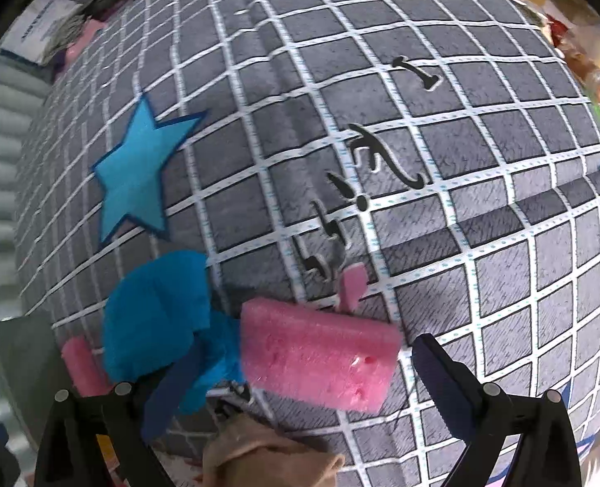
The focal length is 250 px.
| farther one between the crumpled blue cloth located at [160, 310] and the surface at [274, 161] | The surface at [274, 161] |
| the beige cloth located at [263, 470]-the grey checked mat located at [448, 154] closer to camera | The beige cloth |
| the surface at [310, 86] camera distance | 0.124 metres |
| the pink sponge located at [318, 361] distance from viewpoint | 0.096 metres |
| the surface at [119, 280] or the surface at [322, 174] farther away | The surface at [119, 280] |
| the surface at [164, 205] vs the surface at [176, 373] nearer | The surface at [176, 373] |
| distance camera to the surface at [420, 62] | 0.110 metres |
